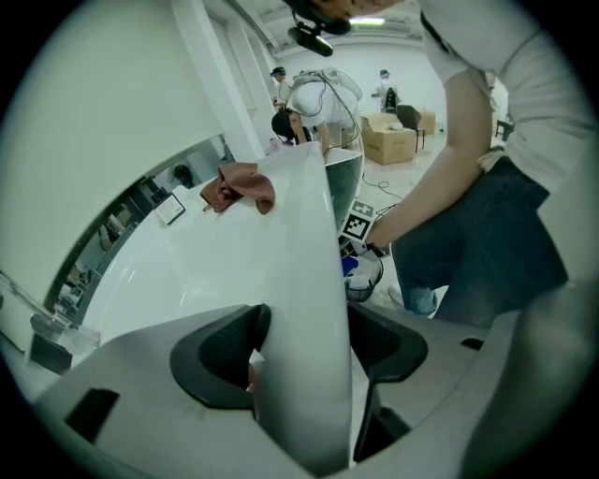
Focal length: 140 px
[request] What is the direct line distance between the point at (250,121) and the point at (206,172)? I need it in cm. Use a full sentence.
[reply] The vector from the point at (250,121) to the point at (206,172) has a length of 65.4 centimetres.
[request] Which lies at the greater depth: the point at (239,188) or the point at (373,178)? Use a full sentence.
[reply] Between the point at (239,188) and the point at (373,178), the object deeper in the scene is the point at (373,178).
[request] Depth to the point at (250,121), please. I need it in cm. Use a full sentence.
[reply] The range from the camera to the point at (250,121) is 99.8 centimetres.
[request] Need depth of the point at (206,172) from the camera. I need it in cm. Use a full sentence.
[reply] Seen from the camera, the point at (206,172) lies at a depth of 118.9 centimetres.
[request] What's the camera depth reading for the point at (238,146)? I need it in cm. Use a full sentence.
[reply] The point at (238,146) sits 101.5 centimetres from the camera.
